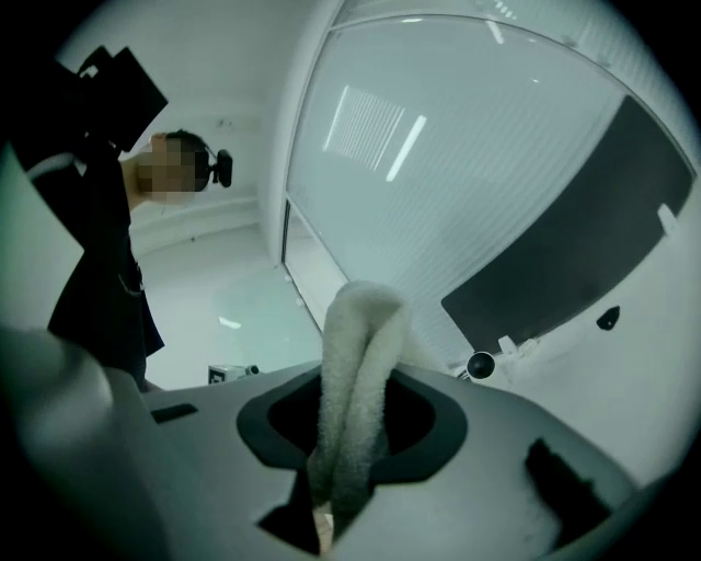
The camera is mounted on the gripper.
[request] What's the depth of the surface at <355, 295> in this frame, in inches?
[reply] Approx. 3.9 inches.
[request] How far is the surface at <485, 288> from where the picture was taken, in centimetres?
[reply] Approx. 37.4 centimetres.
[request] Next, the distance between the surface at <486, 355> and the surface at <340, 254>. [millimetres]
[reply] Approx. 773 millimetres.
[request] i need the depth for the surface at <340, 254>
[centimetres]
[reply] Approx. 89.4 centimetres.
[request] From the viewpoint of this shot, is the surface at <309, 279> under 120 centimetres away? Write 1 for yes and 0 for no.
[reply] 0
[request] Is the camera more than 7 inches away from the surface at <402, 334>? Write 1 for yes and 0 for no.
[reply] 0
